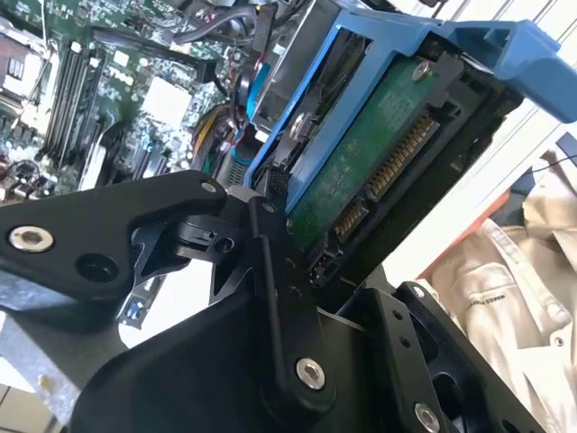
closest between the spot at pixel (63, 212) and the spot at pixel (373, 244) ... The spot at pixel (63, 212).
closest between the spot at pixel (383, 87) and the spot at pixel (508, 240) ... The spot at pixel (383, 87).
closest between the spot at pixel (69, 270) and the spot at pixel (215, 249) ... The spot at pixel (69, 270).
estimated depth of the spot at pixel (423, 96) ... 3.6 inches.
